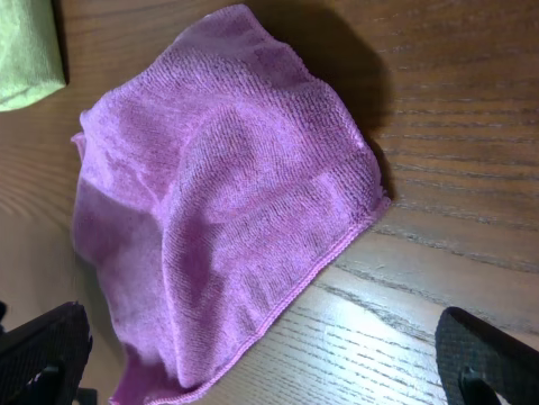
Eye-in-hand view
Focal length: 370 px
Q1. What's the spacing between the jaw tips and the cloth at (231, 195)? Use a full sentence.
A1. The distance separating the cloth at (231, 195) from the fingertips is 11.5 cm.

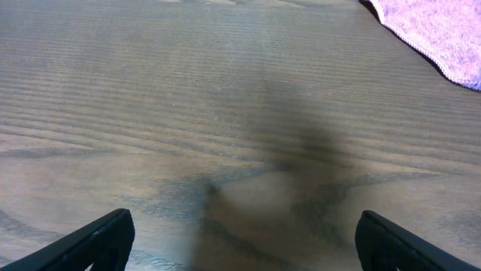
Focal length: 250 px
Q2. What's the spacing between the jaw tips and the purple cloth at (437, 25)? Use a full sentence.
A2. The distance separating the purple cloth from the fingertips is 28.8 cm.

